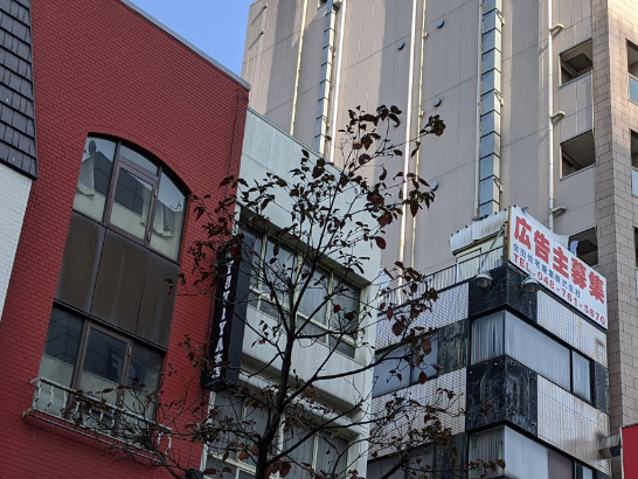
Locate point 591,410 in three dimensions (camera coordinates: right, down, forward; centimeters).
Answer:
(822, 514, 3411)

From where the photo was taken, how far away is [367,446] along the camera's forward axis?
2888 cm

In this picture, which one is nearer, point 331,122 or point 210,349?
point 210,349

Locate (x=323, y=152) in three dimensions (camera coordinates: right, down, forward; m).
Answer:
(0.23, -3.71, 50.53)

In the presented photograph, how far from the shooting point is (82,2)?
24178 mm

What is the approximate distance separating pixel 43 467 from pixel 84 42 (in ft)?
28.2

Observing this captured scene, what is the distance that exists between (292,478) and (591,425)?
12.2 meters

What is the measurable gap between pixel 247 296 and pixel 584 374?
1427cm

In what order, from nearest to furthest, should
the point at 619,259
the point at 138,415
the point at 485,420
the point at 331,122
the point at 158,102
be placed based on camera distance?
the point at 138,415
the point at 158,102
the point at 485,420
the point at 619,259
the point at 331,122

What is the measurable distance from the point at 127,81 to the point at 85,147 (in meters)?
1.90

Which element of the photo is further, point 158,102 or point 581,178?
point 581,178

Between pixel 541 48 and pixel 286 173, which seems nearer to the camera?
pixel 286 173

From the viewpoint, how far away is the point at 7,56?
2203 centimetres

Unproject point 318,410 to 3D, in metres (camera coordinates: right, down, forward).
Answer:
(-0.01, 3.99, 26.98)

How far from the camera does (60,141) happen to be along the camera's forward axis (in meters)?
22.7

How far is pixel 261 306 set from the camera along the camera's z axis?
2551 centimetres

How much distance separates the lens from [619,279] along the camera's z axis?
37160mm

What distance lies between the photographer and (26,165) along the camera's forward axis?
21455mm

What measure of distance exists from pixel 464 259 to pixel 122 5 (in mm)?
14332

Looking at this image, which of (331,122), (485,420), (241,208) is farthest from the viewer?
(331,122)

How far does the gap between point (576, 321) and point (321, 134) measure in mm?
21644

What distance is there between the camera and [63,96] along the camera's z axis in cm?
2302

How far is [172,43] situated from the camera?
25.6 meters
